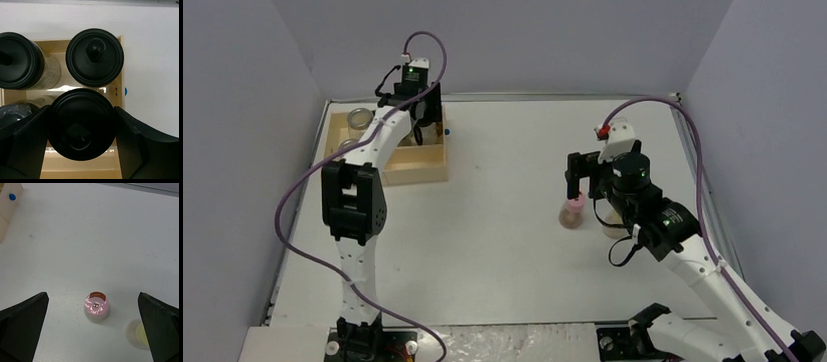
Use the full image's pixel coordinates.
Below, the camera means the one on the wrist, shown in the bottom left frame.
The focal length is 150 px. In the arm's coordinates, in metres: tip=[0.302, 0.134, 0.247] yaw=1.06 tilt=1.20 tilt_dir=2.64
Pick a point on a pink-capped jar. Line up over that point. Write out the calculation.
Pink-capped jar: at (96, 307)
Where the gripper would land: (94, 311)
Offset right in the image ≈ 0.003 m
Offset up in the image ≈ 0.006 m
Image right, in the arm's axes = (cos(yaw), sin(yaw)) = (cos(1.06), sin(1.06)) = (0.489, 0.872)
Image up, in the arm's axes = (-sin(yaw), cos(yaw)) = (-0.872, 0.489)
Move = offset right × image right + offset up × image up = 0.003 × (0.489, 0.872) + 0.006 × (-0.872, 0.489) = (-0.004, 0.006) m
Goal = tip + move = (0.302, 0.134) + (-0.004, 0.006) = (0.298, 0.140) m
Distance to move = √((-0.004)² + 0.006²) = 0.007 m
Lined up to begin with (within 0.02 m)? 0.007 < 0.02, so yes
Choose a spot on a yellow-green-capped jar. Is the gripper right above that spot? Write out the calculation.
Yellow-green-capped jar: at (137, 334)
Where the gripper would land: (94, 311)
Offset right in the image ≈ 0.082 m
Offset up in the image ≈ -0.042 m
Image right, in the arm's axes = (cos(yaw), sin(yaw)) = (cos(1.06), sin(1.06)) = (0.489, 0.872)
Image up, in the arm's axes = (-sin(yaw), cos(yaw)) = (-0.872, 0.489)
Move = offset right × image right + offset up × image up = 0.082 × (0.489, 0.872) + (-0.042) × (-0.872, 0.489) = (0.077, 0.051) m
Goal = tip + move = (0.302, 0.134) + (0.077, 0.051) = (0.379, 0.185) m
Distance to move = √(0.077² + 0.051²) = 0.092 m
Lined up (within 0.02 m)? 0.092 ≥ 0.02, so no
